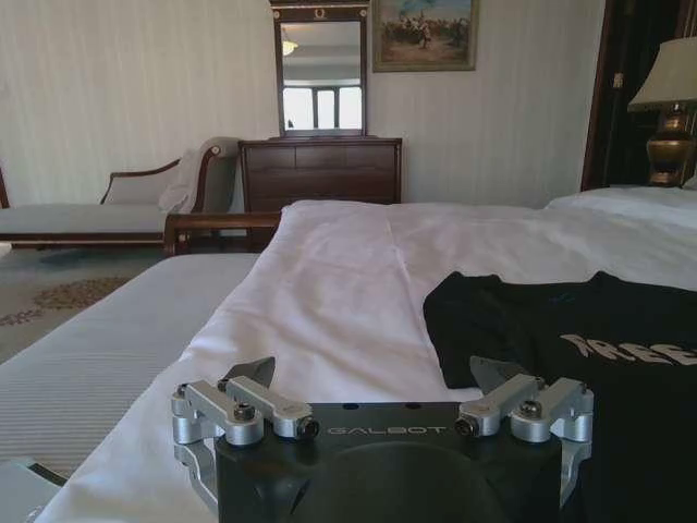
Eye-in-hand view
sensor-to-spot at pixel (x=538, y=244) distance - 0.95 meters
depth at the spot at pixel (x=343, y=55) - 3.27 meters
the spot at pixel (x=214, y=48) depth - 3.29 meters
measured depth of the spot at pixel (x=264, y=76) - 3.35 meters
the spot at pixel (x=17, y=219) camera distance - 2.96 meters
true distance the spot at pixel (x=17, y=219) to the spot at pixel (x=379, y=165) - 2.56 meters
the spot at pixel (x=379, y=165) distance from lens - 3.07 meters
